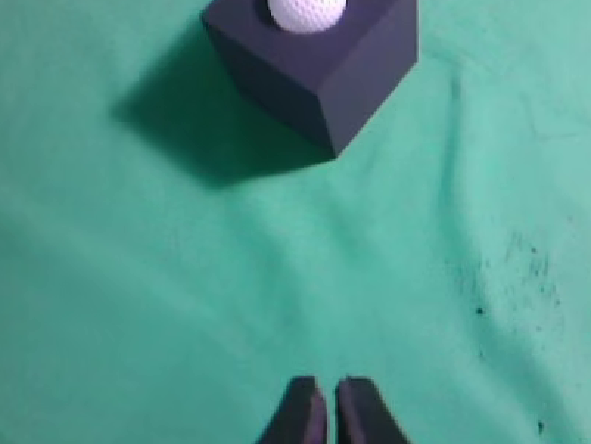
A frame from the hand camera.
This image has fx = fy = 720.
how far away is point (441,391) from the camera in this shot That's 0.374 meters.
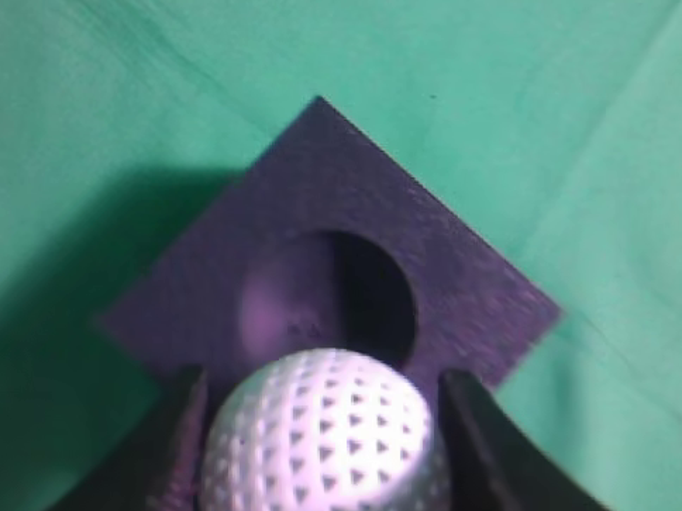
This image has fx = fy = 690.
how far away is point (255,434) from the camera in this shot That's 0.100 meters.
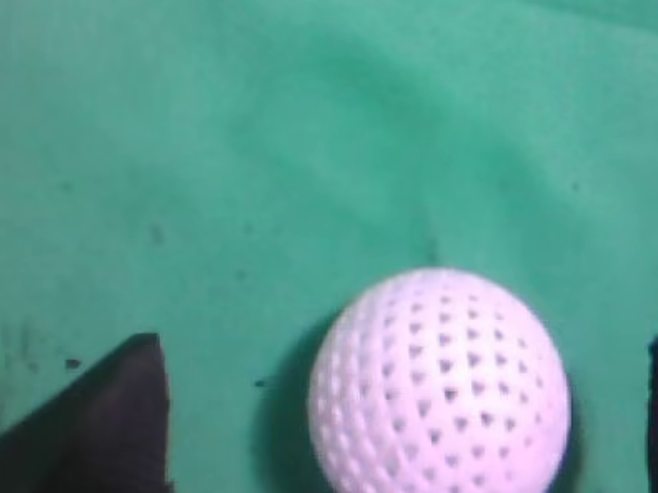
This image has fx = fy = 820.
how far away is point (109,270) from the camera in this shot That's 0.155 meters.
